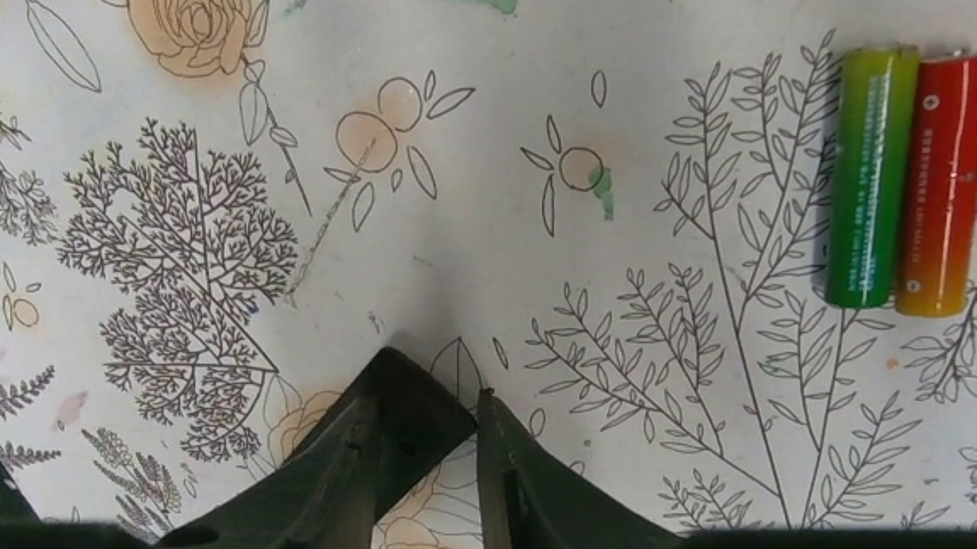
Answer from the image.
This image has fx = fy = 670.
Query: Depth estimate for the green battery, please. No need to be exact.
Result: 0.11 m
Query: What is the length of the green battery at its widest or tallest, whichever is longer? No need to be exact.
Result: 0.04 m
